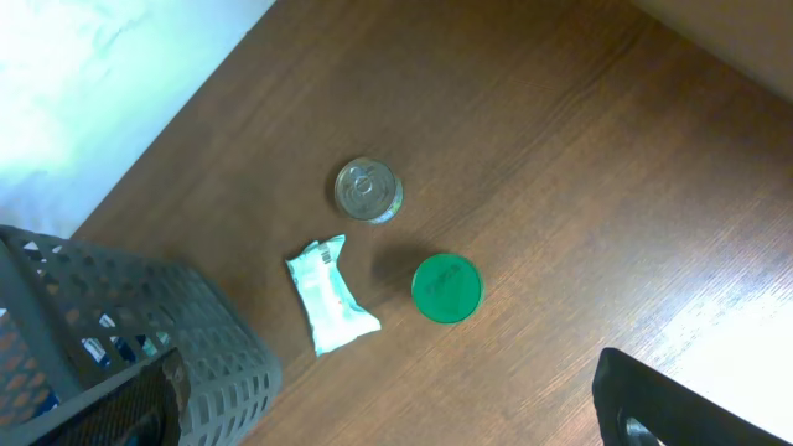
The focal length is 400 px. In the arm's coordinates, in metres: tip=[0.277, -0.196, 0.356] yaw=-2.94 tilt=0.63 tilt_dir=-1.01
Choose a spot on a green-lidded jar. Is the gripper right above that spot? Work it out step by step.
Green-lidded jar: at (445, 288)
Going straight down, the gripper lands at: (471, 307)
Error right in the picture ≈ -0.024 m
Error up in the picture ≈ 0.018 m
Picture right, in the arm's axes = (cos(yaw), sin(yaw)) = (cos(-2.94), sin(-2.94)) = (-0.980, -0.200)
Picture up, in the arm's axes = (-sin(yaw), cos(yaw)) = (0.200, -0.980)
Move = error right × picture right + error up × picture up = -0.024 × (-0.980, -0.200) + 0.018 × (0.200, -0.980) = (0.027, -0.013) m
Target = tip + move = (0.277, -0.196) + (0.027, -0.013) = (0.304, -0.209) m
Length of the move = √(0.027² + (-0.013)²) = 0.030 m
Lined up (within 0.02 m)? 0.030 ≥ 0.02, so no
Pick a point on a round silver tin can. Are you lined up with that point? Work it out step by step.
Round silver tin can: at (369, 192)
Going straight down, the gripper lands at: (471, 307)
Error right in the picture ≈ -0.116 m
Error up in the picture ≈ 0.125 m
Picture right, in the arm's axes = (cos(yaw), sin(yaw)) = (cos(-2.94), sin(-2.94)) = (-0.980, -0.200)
Picture up, in the arm's axes = (-sin(yaw), cos(yaw)) = (0.200, -0.980)
Move = error right × picture right + error up × picture up = -0.116 × (-0.980, -0.200) + 0.125 × (0.200, -0.980) = (0.139, -0.099) m
Target = tip + move = (0.277, -0.196) + (0.139, -0.099) = (0.416, -0.295) m
Length of the move = √(0.139² + (-0.099)²) = 0.171 m
Lined up (within 0.02 m)? 0.171 ≥ 0.02, so no
